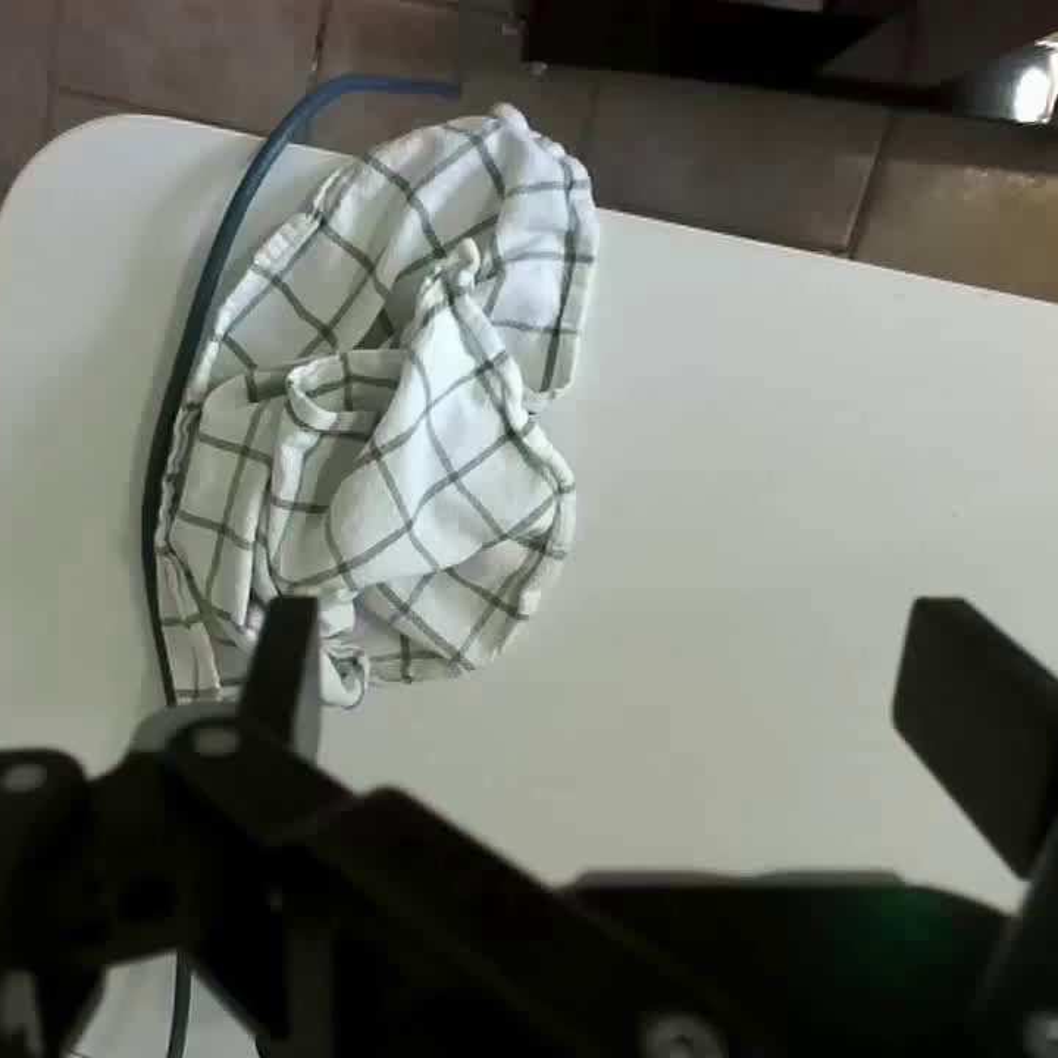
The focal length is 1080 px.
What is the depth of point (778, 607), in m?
0.54
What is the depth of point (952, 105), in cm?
117.4
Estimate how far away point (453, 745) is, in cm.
58.3
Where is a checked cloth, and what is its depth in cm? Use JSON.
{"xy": [371, 494], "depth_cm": 48.3}
